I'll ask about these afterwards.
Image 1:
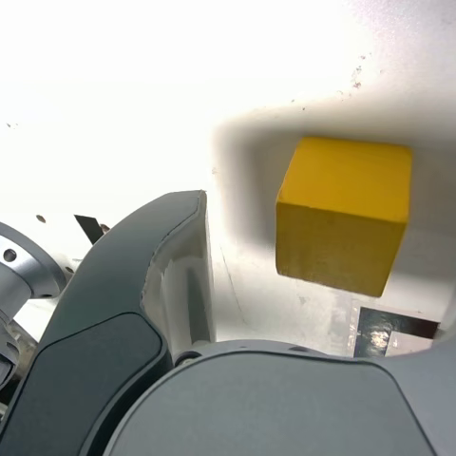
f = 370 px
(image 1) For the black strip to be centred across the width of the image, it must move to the right.
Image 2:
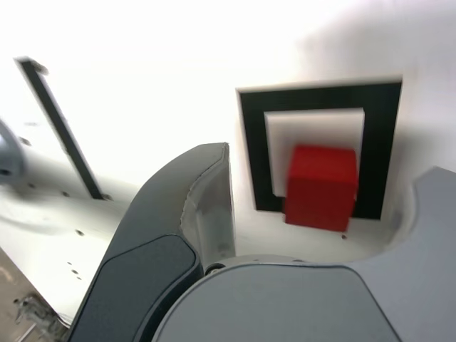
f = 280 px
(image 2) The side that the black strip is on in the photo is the left.
